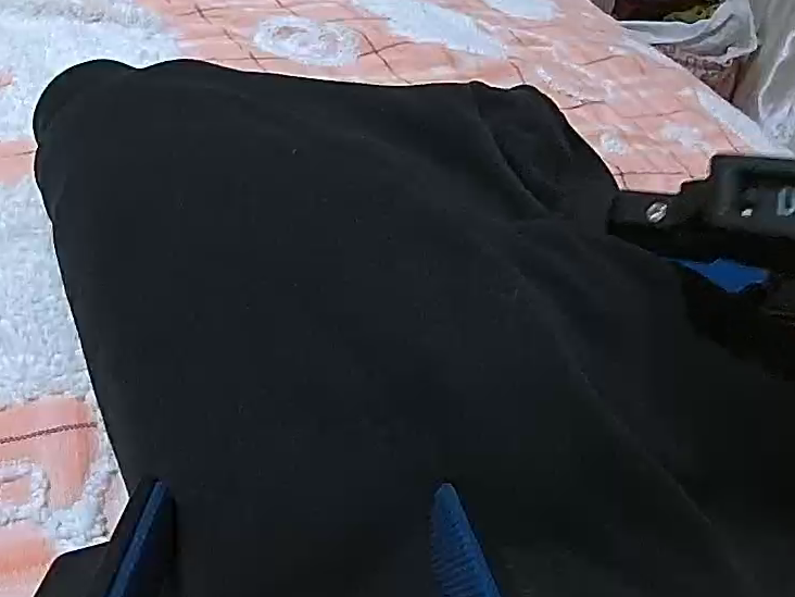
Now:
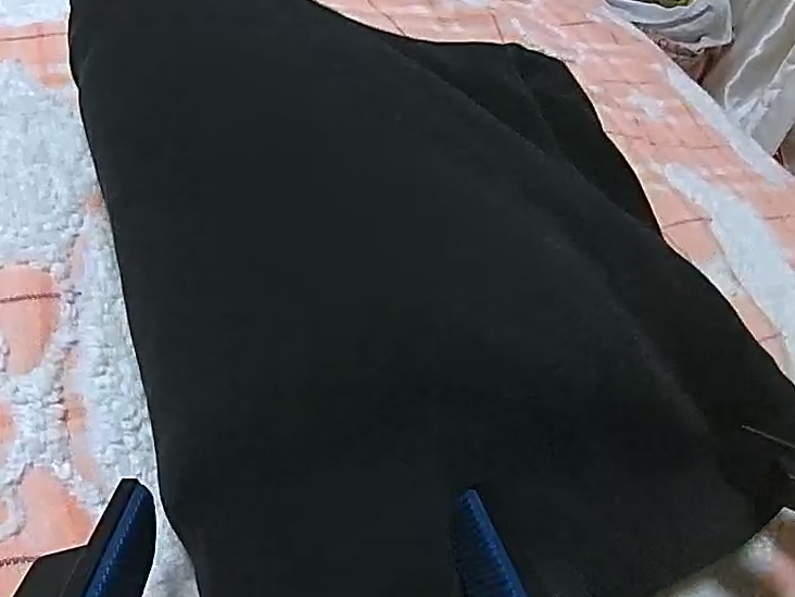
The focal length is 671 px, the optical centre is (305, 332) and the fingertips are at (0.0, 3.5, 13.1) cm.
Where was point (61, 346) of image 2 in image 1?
[101, 477]
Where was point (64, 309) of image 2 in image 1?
[101, 439]
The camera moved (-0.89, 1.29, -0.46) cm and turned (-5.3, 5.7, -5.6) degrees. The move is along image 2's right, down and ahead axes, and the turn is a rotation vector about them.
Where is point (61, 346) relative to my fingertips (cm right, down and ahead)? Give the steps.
Same point in image 1: (101, 477)
Lens distortion: too large to triangulate
Estimated depth ≈ 17.2 cm
Right of the camera ≈ -6.6 cm
Down from the camera ≈ 0.4 cm
From the fingertips = (right, down, depth) − fingertips = (-6.6, 0.4, 17.2) − (0.0, 3.5, 13.1) = (-6.6, -3.1, 4.1) cm
If I closed now, would that point be between the fingertips? no
